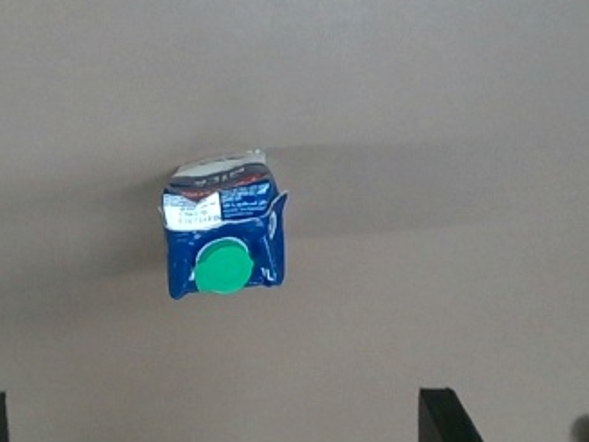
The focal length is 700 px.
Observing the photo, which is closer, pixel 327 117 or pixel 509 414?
pixel 327 117

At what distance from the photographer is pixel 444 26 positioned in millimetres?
581

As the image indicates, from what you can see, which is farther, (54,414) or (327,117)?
(54,414)

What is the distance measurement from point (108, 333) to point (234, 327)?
113mm

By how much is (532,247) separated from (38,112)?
449 millimetres

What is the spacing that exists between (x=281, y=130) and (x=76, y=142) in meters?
0.177

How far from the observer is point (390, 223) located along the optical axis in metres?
0.622

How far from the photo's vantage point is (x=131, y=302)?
2.055 feet

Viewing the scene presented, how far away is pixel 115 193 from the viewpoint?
601 mm

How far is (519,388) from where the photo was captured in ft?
2.195

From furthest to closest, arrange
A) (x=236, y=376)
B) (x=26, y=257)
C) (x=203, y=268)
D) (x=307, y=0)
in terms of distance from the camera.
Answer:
1. (x=236, y=376)
2. (x=26, y=257)
3. (x=307, y=0)
4. (x=203, y=268)

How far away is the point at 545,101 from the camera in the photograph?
0.602 meters

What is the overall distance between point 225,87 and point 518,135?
25.7cm

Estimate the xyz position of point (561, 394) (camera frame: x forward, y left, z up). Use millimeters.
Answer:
(673, -246, -159)

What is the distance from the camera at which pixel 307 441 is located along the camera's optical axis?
26.38 inches

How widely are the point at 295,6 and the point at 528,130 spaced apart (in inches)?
9.02

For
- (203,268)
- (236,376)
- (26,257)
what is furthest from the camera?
(236,376)

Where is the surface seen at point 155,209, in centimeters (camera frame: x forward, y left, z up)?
(60.6, 12.2, 1.1)

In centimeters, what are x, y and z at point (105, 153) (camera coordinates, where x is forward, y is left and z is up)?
(59.1, 16.4, 5.8)

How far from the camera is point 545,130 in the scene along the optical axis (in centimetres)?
60.9

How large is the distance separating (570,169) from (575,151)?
0.054ft

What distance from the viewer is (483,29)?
58.3 centimetres
